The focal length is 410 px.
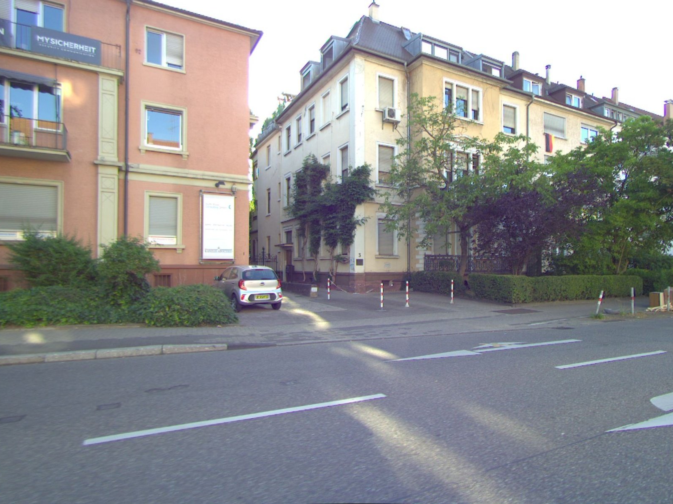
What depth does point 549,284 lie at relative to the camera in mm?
16326

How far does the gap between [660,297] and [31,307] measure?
2075 centimetres

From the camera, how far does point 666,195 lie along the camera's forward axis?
56.6ft

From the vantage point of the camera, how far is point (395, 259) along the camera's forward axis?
22055mm

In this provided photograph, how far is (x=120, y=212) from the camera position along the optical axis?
53.5ft

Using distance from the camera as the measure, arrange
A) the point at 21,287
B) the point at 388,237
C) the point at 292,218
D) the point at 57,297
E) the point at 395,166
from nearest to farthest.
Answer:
the point at 57,297 → the point at 21,287 → the point at 395,166 → the point at 388,237 → the point at 292,218

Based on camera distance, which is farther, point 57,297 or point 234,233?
point 234,233

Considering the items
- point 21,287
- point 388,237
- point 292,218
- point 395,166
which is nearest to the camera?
point 21,287

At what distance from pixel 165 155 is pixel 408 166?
10089mm

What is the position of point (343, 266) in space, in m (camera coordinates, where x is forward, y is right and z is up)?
(21.91, 0.38, -0.76)

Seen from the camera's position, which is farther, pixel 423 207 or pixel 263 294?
pixel 423 207

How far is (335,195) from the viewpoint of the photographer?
69.3 ft

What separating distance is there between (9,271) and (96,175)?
406 cm

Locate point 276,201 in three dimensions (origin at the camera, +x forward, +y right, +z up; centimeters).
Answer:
(3184, -447, 367)

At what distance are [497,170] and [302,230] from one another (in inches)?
556

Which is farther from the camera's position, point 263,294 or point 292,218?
point 292,218

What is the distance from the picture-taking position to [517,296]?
15.6 metres

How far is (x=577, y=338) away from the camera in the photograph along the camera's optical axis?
27.7 ft

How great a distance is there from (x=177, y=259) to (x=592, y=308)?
50.5ft

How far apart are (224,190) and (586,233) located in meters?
16.1

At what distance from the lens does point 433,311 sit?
1309 cm

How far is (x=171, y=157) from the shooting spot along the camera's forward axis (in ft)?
56.5

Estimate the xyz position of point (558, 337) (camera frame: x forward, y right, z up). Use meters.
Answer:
(8.64, 4.79, -1.77)
